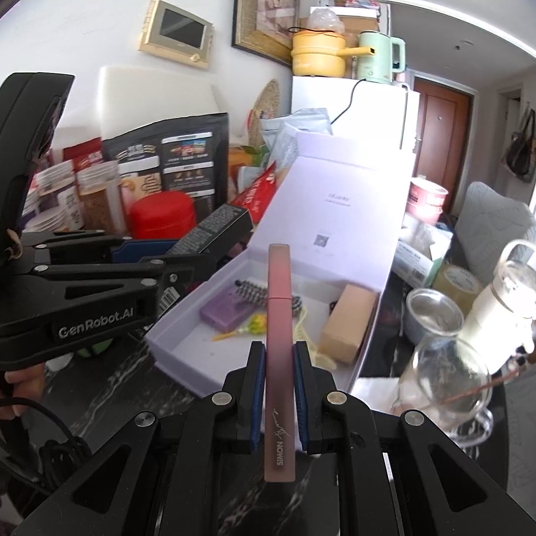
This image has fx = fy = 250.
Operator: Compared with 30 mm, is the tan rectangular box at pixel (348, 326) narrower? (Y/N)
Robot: N.
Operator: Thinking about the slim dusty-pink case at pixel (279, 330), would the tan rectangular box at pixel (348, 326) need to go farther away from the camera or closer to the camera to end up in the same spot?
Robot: Closer.
